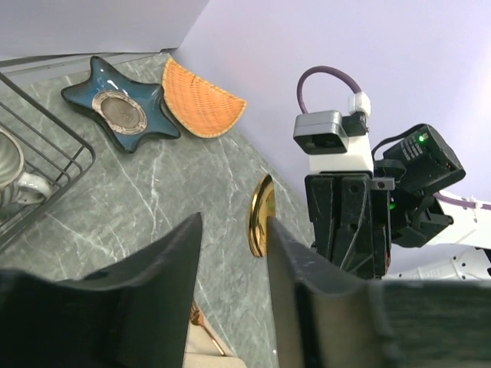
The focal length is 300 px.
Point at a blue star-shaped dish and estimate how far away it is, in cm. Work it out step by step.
Pixel: (125, 105)
Edge pixels: (90, 73), (163, 137)
Span in the image = sqrt((163 - 90)^2 + (137 - 73)^2) = 97 px
Real span: about 17.5 cm
Depth = focal length * real span / span in the image = 300 * 17.5 / 97 = 54.1 cm
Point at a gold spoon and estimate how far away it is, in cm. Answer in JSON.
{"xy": [196, 318], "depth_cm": 46.3}
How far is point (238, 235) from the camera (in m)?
0.63
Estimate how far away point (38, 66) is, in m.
0.52
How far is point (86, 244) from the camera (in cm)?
42.8
